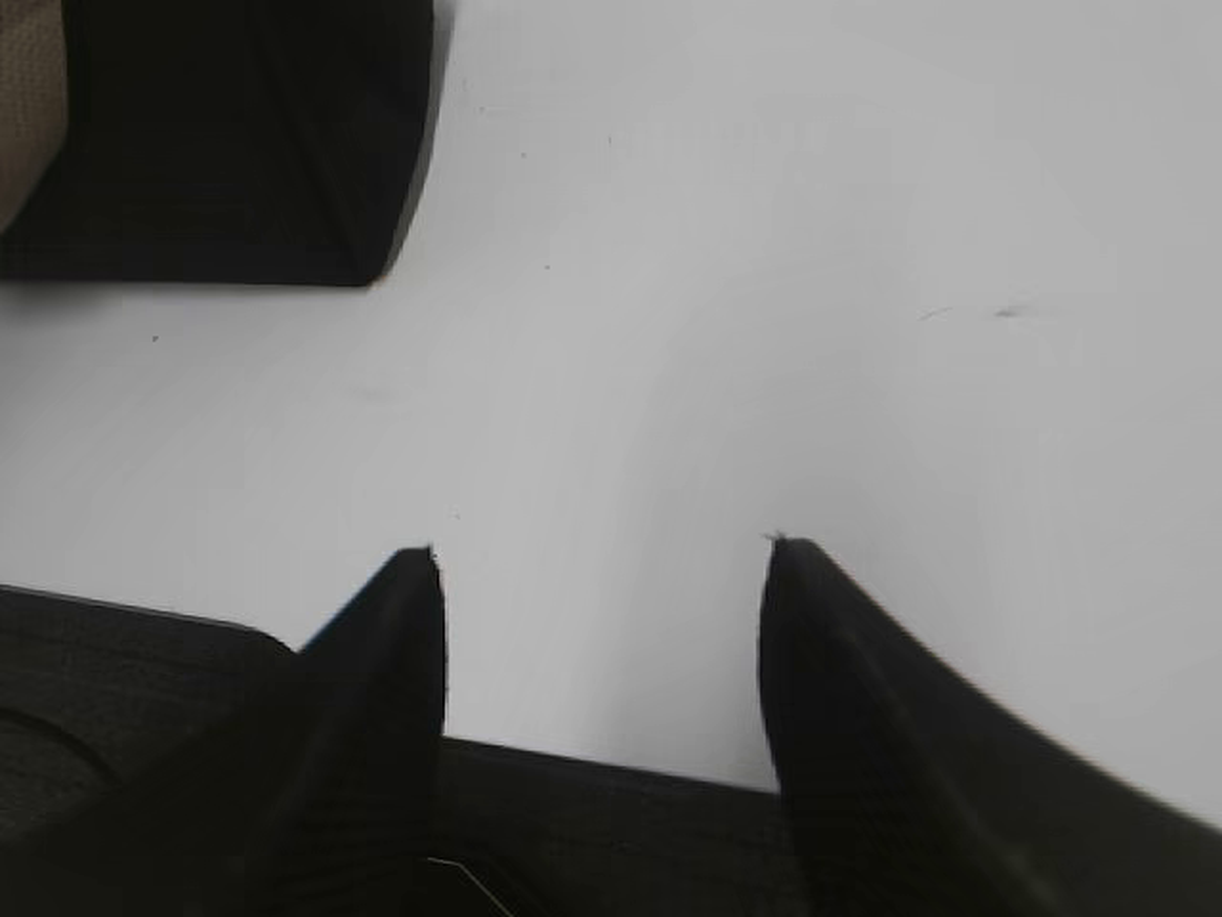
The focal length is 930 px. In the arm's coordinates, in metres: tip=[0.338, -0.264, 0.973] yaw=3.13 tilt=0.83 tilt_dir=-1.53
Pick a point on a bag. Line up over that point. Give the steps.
Bag: at (230, 134)
Going straight down, the gripper lands at: (634, 742)
Error right in the image ≈ -0.122 m
Error up in the image ≈ 0.181 m
Image right, in the arm's axes = (cos(yaw), sin(yaw)) = (cos(3.13), sin(3.13)) = (-1.000, 0.012)
Image up, in the arm's axes = (-sin(yaw), cos(yaw)) = (-0.012, -1.000)
Move = error right × image right + error up × image up = -0.122 × (-1.000, 0.012) + 0.181 × (-0.012, -1.000) = (0.120, -0.182) m
New position = tip + move = (0.338, -0.264) + (0.120, -0.182) = (0.458, -0.446) m
Length of the move = √(0.120² + (-0.182)²) = 0.218 m
Lined up to begin with (within 0.02 m)? 0.218 ≥ 0.02, so no
